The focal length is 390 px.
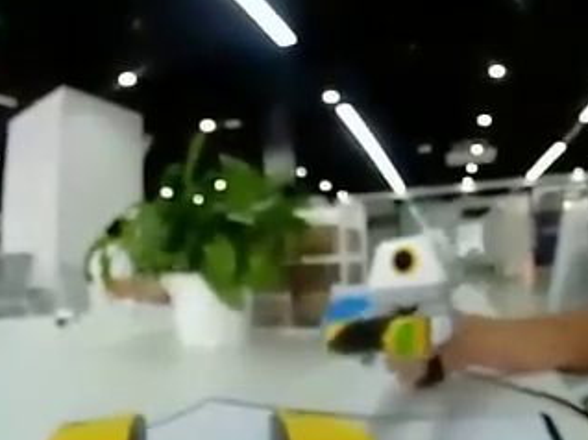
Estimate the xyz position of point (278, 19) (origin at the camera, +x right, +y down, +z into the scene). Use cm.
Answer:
(-4.6, -138.5, 249.4)

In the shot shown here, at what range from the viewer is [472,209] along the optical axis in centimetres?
543.3

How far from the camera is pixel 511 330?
0.377 meters

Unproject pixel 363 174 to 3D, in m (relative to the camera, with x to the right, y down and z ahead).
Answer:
(1.010, -0.642, 5.599)

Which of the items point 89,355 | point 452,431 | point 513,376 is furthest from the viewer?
point 89,355

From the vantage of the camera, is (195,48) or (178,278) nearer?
(178,278)

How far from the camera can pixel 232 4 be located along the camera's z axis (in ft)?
8.725

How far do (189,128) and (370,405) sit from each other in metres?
4.542

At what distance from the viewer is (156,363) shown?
0.516 meters

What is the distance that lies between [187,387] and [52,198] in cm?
307.9

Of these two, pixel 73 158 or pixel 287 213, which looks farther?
pixel 73 158

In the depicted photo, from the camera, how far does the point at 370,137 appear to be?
4921mm

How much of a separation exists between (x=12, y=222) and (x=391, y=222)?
194.53 inches

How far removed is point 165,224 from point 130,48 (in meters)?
3.021

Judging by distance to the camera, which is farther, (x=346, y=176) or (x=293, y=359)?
(x=346, y=176)

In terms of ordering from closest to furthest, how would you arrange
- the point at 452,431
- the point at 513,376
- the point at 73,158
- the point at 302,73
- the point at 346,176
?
the point at 452,431 → the point at 513,376 → the point at 73,158 → the point at 302,73 → the point at 346,176

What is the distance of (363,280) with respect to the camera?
2.837ft

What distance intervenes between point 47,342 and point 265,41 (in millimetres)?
3163

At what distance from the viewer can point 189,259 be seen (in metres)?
0.587

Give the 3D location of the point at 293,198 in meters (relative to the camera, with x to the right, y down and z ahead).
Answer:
(-0.001, -0.037, 0.696)

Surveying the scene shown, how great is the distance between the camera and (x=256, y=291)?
598mm

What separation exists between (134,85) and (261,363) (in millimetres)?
3692

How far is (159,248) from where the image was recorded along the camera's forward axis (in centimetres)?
59.1
